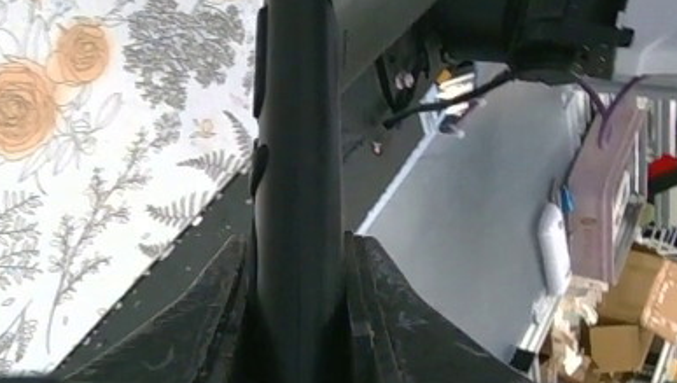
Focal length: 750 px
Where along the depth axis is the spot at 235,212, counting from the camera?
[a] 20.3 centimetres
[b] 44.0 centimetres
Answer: b
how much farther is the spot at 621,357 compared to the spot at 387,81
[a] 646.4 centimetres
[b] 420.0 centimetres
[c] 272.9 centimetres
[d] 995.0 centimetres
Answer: c
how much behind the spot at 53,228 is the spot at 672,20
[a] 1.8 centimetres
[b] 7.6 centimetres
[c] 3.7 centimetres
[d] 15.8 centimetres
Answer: d
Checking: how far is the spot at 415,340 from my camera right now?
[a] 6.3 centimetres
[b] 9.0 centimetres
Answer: b
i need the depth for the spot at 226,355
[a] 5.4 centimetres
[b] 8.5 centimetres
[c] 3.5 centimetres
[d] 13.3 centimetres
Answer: b
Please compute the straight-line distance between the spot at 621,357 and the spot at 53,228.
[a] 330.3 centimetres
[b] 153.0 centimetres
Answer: a
